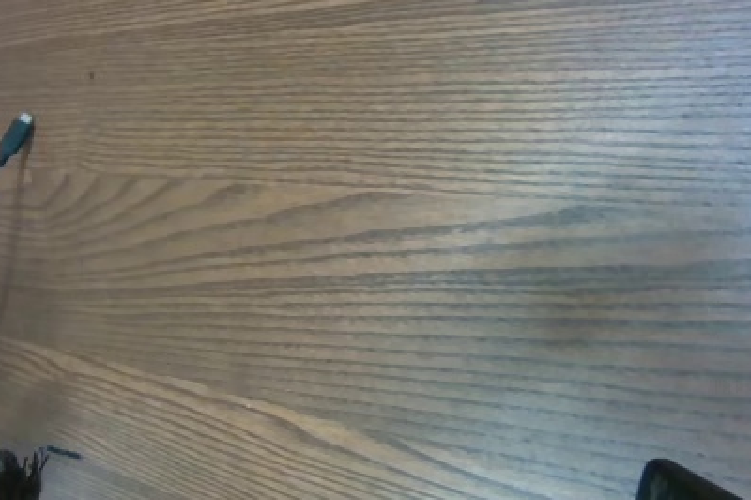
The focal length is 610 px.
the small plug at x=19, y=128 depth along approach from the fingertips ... 34.7 cm
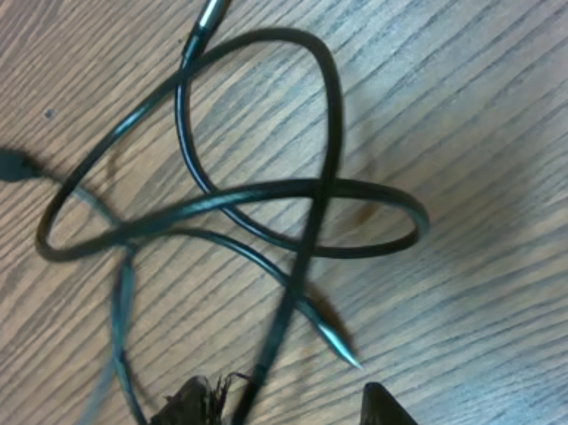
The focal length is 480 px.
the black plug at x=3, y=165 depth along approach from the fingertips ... 16.7 cm
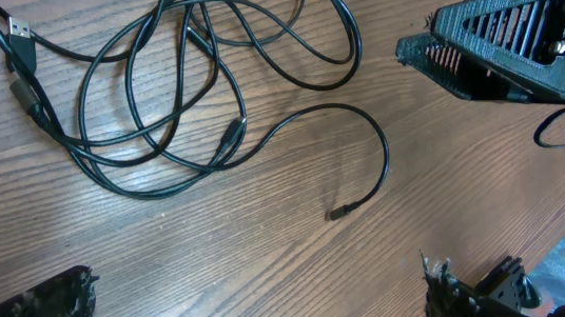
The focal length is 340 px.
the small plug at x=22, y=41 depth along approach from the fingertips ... 17.0 cm
